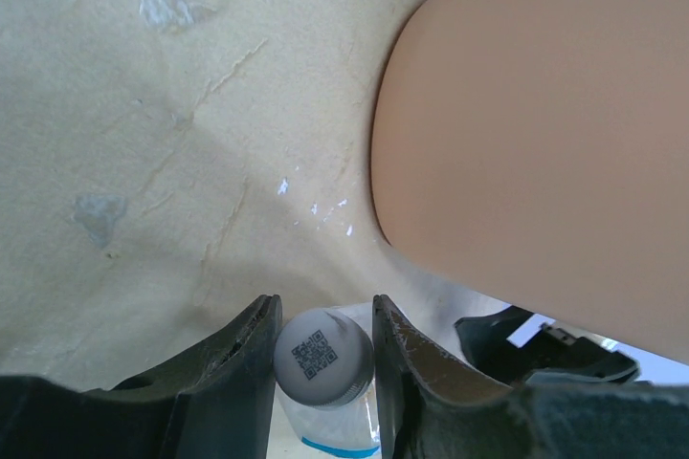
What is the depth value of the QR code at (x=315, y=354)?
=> Maybe 12.4 centimeters.
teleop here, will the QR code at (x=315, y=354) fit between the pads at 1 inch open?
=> yep
